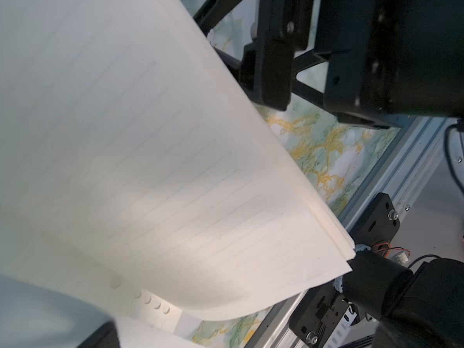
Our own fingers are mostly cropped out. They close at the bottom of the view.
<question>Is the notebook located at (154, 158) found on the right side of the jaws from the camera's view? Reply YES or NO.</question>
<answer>NO</answer>
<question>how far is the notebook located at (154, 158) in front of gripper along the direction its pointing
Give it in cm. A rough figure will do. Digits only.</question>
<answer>3</answer>
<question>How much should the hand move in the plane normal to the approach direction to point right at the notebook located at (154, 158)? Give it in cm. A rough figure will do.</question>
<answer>left 3 / up 5</answer>
